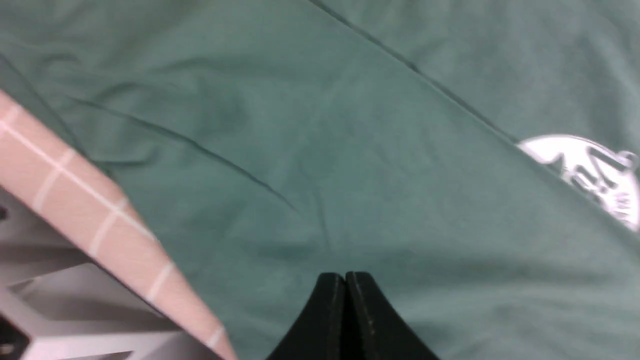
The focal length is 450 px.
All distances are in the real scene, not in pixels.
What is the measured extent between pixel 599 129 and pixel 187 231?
23.4cm

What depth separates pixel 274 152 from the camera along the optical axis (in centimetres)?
26.2

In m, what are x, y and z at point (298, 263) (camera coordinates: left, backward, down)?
(0.018, -0.265, 0.044)

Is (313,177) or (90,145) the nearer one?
(313,177)

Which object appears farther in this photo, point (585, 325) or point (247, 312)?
point (247, 312)

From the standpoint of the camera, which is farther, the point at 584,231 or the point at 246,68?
the point at 246,68

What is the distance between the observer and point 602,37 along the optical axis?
0.752 feet

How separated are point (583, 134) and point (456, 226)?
7.9cm

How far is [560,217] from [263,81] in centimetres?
17.9

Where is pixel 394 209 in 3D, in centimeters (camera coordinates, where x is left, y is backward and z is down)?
(-3.6, -25.3, 1.2)

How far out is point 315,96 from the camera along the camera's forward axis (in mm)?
256

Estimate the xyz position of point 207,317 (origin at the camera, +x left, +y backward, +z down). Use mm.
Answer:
(75, -280, 80)

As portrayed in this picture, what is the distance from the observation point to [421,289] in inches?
10.03

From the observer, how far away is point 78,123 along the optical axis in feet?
0.93

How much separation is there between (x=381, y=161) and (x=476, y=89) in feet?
0.21

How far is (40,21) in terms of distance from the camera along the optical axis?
28.6 cm

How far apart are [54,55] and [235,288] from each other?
0.18 metres

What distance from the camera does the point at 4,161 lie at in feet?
0.97

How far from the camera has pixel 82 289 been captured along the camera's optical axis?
47.7cm

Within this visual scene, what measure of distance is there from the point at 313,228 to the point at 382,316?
0.17 metres

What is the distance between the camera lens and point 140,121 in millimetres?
277
